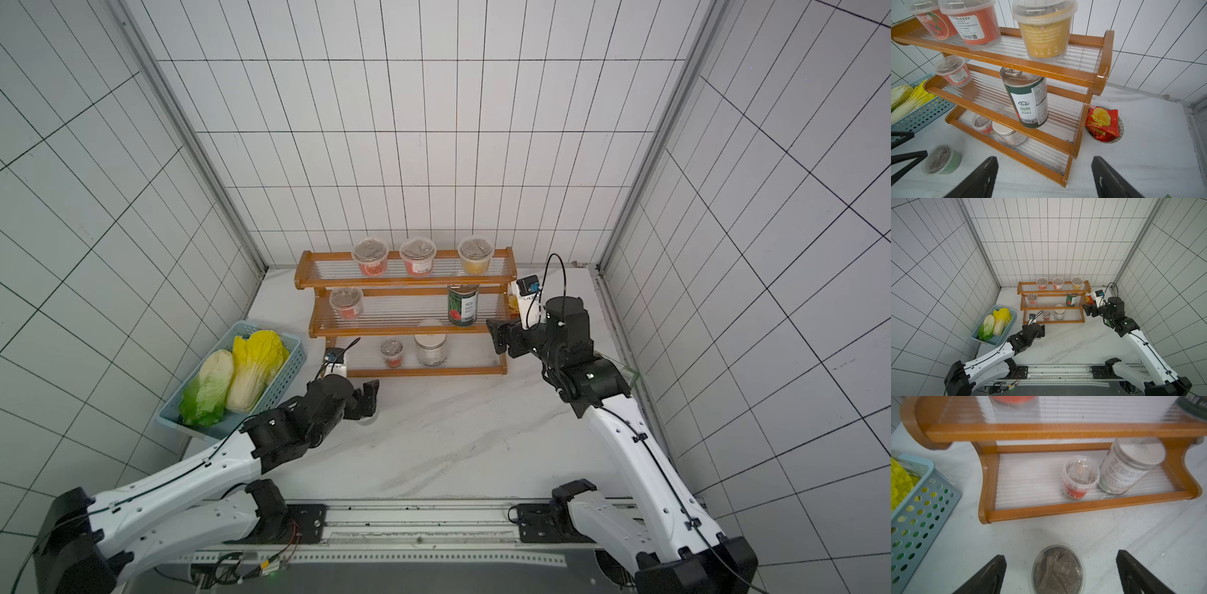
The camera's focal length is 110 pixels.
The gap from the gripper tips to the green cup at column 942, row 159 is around 395 mm.
